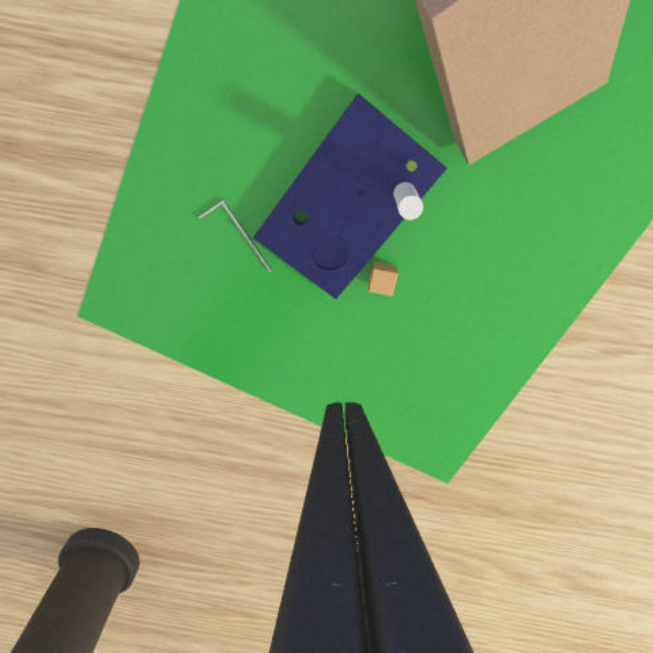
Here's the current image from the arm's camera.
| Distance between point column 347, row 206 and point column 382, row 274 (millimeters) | 63 |
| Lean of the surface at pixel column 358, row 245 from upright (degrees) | 90 |
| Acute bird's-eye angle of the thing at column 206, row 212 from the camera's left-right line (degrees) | 58 |
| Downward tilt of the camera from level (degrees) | 66 |
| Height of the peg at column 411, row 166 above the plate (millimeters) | 8 |
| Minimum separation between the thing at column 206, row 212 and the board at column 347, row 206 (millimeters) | 5 |
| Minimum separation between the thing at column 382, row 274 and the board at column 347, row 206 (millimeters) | 6 |
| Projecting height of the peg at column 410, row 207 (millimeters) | 55 |
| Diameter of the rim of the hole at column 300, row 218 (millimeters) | 12 |
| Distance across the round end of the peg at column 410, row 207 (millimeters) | 17 |
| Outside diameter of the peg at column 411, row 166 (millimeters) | 7 |
